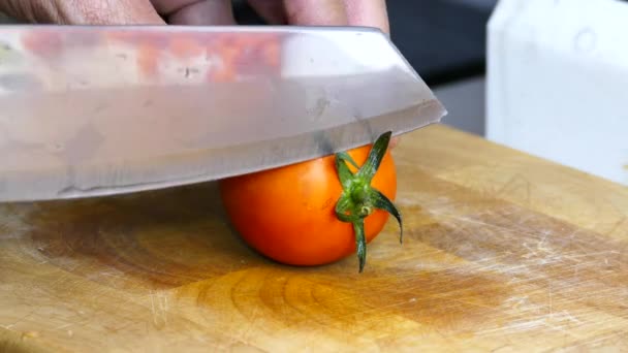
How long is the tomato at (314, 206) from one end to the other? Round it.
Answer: 2 inches
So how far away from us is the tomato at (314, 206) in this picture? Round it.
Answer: 17 inches
